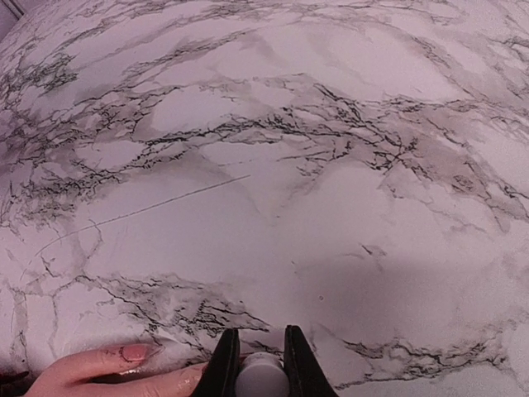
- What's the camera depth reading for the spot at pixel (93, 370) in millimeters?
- About 123mm.
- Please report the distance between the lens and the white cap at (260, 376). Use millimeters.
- About 64mm.
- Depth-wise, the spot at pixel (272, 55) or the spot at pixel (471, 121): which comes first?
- The spot at pixel (471, 121).
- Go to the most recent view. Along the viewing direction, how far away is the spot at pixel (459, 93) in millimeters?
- About 162mm.
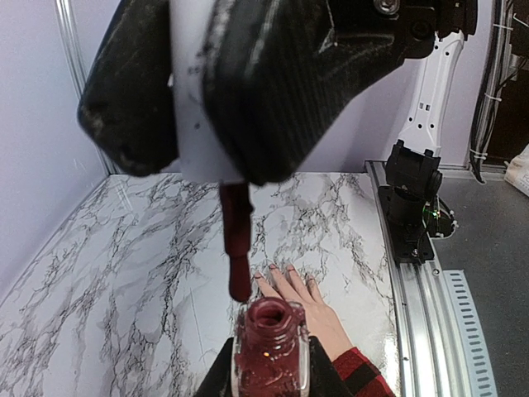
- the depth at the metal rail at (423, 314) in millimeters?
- About 319mm.
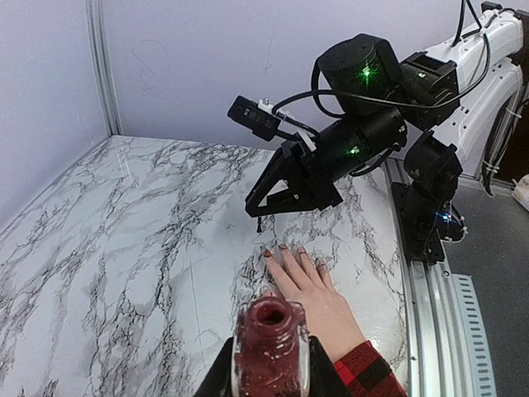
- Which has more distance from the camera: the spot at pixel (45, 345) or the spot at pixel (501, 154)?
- The spot at pixel (501, 154).
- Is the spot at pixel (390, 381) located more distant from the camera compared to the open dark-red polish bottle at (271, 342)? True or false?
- True.
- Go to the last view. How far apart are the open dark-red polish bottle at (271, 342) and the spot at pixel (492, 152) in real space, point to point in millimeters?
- About 717mm.
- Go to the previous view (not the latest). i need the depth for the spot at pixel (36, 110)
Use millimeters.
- About 480mm.
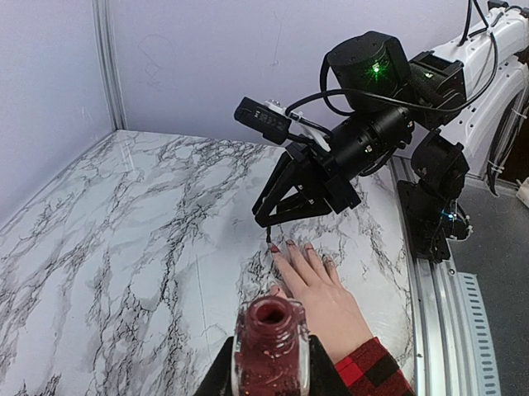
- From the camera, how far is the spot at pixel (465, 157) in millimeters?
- About 331mm.
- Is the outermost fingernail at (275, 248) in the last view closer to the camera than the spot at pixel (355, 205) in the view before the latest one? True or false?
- True.
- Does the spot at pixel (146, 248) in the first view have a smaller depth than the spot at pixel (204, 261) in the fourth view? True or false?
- True.
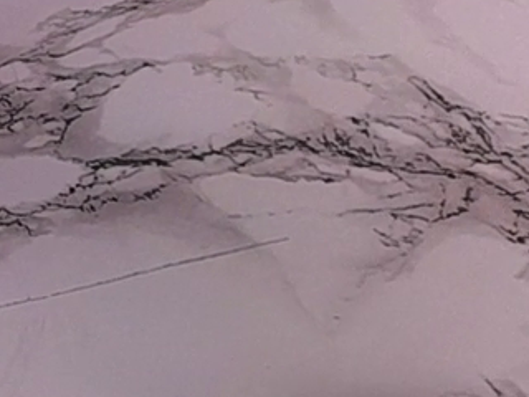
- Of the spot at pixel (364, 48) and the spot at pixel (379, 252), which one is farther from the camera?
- The spot at pixel (364, 48).
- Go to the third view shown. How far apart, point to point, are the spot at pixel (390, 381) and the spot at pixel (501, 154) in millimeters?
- About 606mm.
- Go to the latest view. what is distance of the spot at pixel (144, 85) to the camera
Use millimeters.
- About 228mm.
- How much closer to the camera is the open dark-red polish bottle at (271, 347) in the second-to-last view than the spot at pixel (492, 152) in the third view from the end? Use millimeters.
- 449mm.
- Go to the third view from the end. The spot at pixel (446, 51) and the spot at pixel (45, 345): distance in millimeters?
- About 613mm.
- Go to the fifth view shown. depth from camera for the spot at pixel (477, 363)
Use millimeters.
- About 154mm.
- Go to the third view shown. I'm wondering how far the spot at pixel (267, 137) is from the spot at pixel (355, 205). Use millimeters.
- About 255mm.
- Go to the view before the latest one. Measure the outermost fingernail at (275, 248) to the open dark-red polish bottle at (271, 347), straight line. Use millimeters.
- About 288mm.
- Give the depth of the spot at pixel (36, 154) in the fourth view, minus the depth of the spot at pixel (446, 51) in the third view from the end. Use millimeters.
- 207mm.
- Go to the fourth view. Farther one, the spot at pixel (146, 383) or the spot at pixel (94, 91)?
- The spot at pixel (94, 91).
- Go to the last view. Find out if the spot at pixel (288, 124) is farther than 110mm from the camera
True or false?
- True.
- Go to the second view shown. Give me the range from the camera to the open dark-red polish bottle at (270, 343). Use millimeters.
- About 74mm.
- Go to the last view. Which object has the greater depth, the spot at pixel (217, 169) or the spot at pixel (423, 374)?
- The spot at pixel (217, 169).
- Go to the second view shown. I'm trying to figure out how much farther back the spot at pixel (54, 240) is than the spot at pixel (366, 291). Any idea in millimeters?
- About 148mm.
